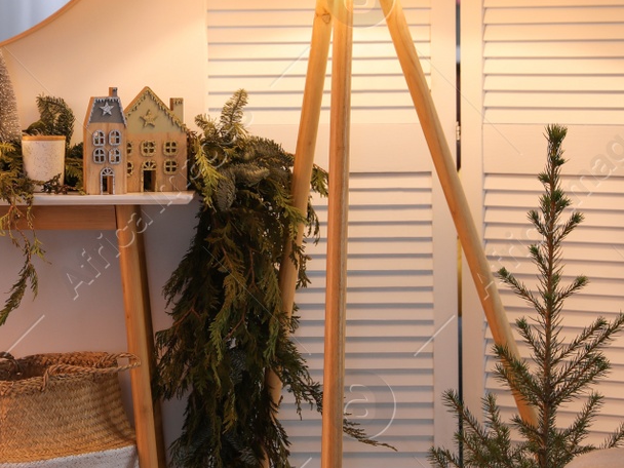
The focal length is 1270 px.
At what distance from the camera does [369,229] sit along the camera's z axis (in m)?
2.53

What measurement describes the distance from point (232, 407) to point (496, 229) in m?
0.66

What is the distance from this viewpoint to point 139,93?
91.3 inches

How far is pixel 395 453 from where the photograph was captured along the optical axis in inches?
101

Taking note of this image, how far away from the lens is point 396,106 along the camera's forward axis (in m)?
2.51

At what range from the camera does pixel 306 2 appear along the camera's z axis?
8.13 ft

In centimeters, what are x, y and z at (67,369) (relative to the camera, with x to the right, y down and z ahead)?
(-46, 26, 237)

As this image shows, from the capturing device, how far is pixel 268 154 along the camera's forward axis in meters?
2.33

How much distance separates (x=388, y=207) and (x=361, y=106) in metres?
0.21

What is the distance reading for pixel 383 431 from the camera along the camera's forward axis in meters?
2.55

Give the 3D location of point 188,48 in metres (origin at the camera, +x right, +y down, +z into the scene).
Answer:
(-0.24, -0.36, 2.47)

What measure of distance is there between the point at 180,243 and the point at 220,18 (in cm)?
45

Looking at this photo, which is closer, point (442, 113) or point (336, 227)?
point (336, 227)

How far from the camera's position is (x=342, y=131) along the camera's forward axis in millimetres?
2134

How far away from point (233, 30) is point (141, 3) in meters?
0.19

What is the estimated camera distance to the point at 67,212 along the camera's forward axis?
2.23 m

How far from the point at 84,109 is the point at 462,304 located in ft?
2.75

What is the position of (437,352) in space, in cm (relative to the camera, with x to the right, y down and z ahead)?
(24, 23, 254)

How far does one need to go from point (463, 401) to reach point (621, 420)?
30cm

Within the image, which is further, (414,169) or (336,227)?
(414,169)
